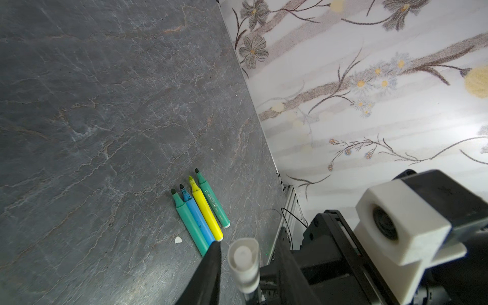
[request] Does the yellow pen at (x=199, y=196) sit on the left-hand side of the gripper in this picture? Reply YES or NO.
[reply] YES
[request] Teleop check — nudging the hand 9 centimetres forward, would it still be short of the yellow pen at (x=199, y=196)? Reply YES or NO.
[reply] YES
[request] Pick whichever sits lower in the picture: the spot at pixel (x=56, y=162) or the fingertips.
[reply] the fingertips
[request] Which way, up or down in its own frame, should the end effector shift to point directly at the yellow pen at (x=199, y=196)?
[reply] down
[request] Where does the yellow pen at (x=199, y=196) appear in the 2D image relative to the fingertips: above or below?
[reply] above
